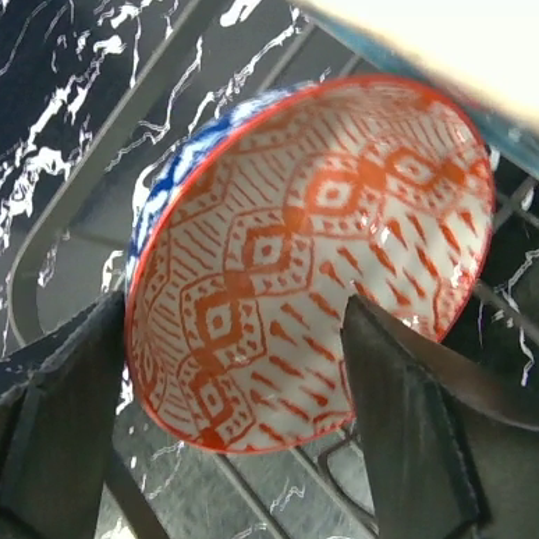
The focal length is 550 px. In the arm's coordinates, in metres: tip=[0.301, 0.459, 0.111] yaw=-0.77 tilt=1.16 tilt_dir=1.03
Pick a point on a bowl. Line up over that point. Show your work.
Bowl: at (305, 256)
Where the gripper would land: (260, 310)
Offset right in the picture ≈ 0.012 m
Offset up in the picture ≈ 0.017 m
Picture right, in the arm's axes = (cos(yaw), sin(yaw)) = (cos(-0.77), sin(-0.77)) = (0.718, -0.696)
Picture up, in the arm's axes = (-sin(yaw), cos(yaw)) = (0.696, 0.718)
Move = offset right · picture right + offset up · picture up = 0.012 · (0.718, -0.696) + 0.017 · (0.696, 0.718) = (0.020, 0.004) m
Target = tip + move = (0.301, 0.459) + (0.020, 0.004) = (0.321, 0.463) m
Distance to move = √(0.020² + 0.004²) = 0.02040 m
Lined up to begin with (within 0.02 m)? 0.02040 ≥ 0.02, so no
